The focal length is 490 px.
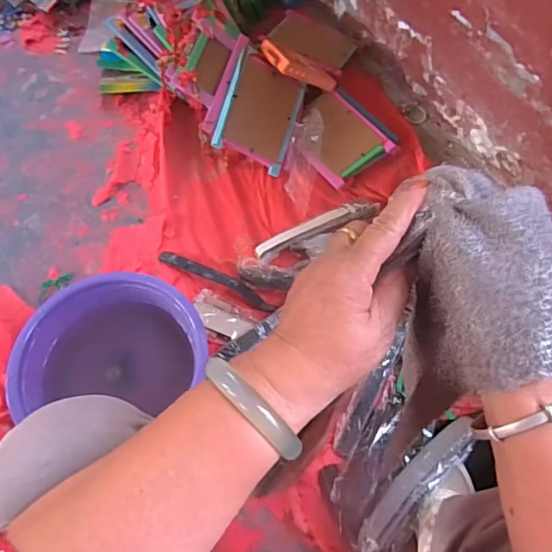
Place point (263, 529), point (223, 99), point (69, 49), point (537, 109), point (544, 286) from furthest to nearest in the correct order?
point (69, 49)
point (223, 99)
point (537, 109)
point (263, 529)
point (544, 286)

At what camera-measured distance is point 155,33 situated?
3.387ft

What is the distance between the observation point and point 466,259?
0.263 meters

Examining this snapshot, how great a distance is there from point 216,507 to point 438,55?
3.331 ft

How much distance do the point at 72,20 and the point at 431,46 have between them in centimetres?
91.7

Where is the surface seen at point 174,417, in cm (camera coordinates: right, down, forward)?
(-5.7, 8.0, 27.7)

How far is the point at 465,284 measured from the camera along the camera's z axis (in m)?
0.263

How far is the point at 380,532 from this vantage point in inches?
27.20

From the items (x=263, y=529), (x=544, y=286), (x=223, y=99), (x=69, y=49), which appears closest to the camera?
(x=544, y=286)

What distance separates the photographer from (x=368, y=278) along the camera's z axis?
279 mm

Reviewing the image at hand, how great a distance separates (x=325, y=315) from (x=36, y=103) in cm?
113.9

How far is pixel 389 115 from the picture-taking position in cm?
111.2

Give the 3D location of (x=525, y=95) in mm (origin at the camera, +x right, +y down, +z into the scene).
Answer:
(453, -329, 872)

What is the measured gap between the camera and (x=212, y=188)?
3.353 ft

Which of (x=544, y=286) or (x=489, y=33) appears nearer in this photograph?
(x=544, y=286)

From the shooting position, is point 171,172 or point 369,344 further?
point 171,172

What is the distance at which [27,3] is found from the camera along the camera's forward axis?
1.291m

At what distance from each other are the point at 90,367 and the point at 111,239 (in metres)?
0.281

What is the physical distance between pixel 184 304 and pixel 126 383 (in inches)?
6.98

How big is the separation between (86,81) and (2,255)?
0.492 metres

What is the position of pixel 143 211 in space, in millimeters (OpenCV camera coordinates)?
(-271, -133, 991)

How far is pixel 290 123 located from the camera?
103.0cm

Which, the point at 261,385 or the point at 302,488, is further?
the point at 302,488
